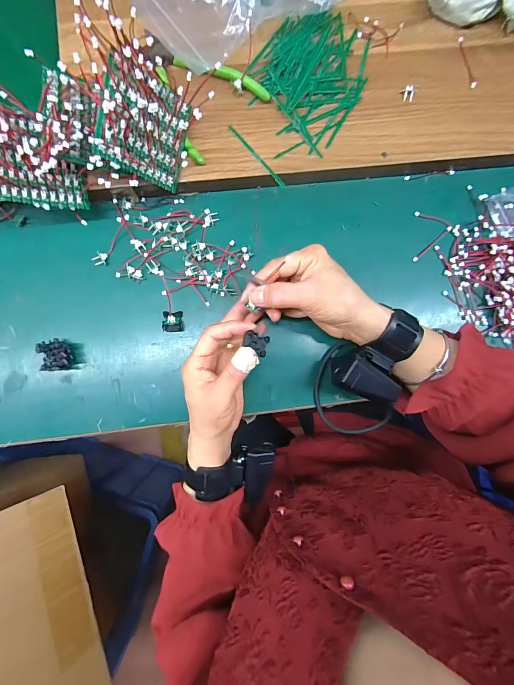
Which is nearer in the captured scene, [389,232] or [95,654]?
[389,232]

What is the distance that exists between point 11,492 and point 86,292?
415mm

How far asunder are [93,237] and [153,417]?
21.1 cm

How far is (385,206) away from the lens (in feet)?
1.22

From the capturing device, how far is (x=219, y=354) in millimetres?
327

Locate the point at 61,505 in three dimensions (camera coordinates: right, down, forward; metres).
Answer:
(-0.273, 0.228, 0.450)

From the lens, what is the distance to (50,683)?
0.39 m

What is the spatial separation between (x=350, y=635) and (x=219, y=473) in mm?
168

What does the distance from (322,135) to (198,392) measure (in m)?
0.30

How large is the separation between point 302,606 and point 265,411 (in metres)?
0.18

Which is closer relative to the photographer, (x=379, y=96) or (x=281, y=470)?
(x=379, y=96)

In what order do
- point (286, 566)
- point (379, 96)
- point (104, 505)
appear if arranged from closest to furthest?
point (286, 566)
point (379, 96)
point (104, 505)

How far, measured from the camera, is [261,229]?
0.37 m

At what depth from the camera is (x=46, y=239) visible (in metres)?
0.36

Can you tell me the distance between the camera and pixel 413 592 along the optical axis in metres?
0.20

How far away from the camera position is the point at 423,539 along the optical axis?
0.23 metres

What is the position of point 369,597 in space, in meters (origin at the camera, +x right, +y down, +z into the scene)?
(0.075, 0.169, 0.214)

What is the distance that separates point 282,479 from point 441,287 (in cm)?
33.8

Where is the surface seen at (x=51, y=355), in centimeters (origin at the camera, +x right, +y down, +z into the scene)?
(-21.3, 1.3, 33.3)

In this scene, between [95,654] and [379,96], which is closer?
[379,96]

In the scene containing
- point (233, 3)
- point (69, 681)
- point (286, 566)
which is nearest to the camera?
point (286, 566)

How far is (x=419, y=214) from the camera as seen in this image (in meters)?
0.37

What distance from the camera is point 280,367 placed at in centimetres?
36.6
